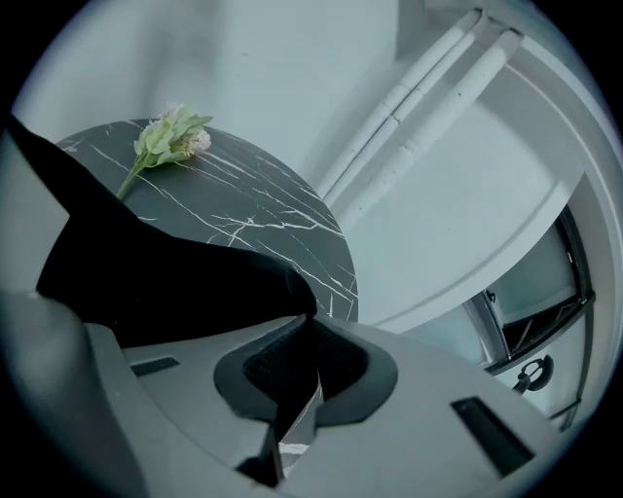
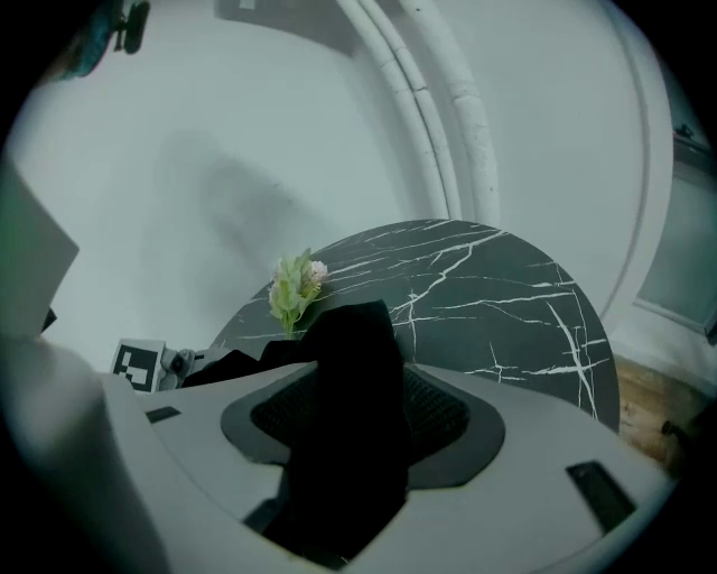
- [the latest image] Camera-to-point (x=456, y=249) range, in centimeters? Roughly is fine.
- 28cm
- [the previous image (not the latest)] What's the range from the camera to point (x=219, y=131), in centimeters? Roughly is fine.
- 39cm
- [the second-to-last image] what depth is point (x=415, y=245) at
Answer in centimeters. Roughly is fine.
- 60cm
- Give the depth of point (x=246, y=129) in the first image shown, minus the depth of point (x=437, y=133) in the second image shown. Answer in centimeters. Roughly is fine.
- 9cm
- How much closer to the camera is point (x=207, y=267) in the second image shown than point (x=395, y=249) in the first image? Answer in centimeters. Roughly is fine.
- 18cm
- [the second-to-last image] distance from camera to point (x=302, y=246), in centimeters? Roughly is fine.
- 25cm
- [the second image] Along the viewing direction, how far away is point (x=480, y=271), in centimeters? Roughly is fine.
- 21cm
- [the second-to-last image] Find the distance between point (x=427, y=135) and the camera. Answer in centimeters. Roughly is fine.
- 35cm
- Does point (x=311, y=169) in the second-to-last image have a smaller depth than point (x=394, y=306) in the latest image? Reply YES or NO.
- NO
